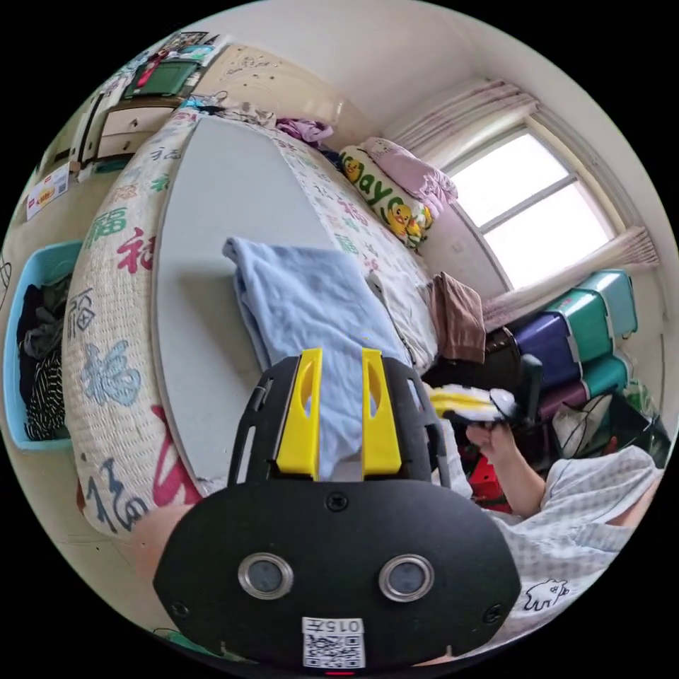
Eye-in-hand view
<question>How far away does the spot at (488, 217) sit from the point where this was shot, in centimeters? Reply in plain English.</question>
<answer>That's 136.0cm.</answer>
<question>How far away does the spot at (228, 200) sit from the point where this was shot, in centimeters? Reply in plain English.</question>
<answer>That's 35.0cm.</answer>
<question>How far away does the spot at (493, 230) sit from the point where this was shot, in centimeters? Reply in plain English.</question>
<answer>That's 135.7cm.</answer>
